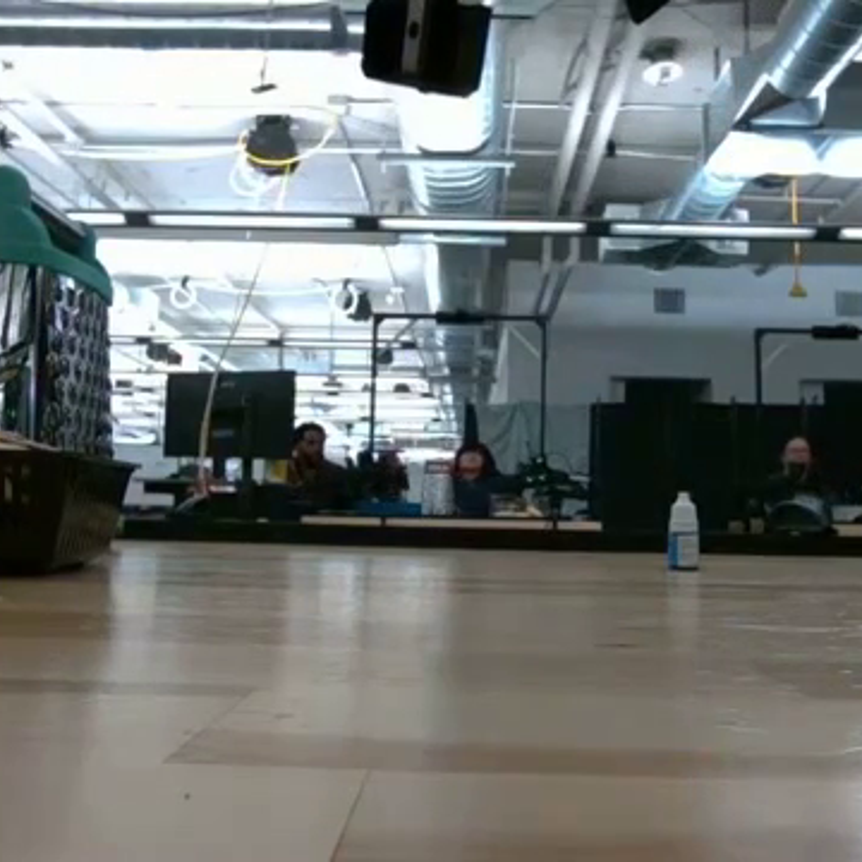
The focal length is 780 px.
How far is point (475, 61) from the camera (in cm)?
29.1
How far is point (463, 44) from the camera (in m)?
0.284
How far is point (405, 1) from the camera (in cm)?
31.7
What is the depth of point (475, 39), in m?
0.287
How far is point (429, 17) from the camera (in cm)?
30.1
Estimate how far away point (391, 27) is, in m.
0.324
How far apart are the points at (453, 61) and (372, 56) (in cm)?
5.6
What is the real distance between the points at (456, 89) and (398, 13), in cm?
5.7
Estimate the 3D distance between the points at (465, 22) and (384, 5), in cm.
5.6
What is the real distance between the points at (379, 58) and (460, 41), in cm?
5.7
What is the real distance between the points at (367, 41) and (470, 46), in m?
0.055
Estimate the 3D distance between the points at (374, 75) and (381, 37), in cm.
2.3
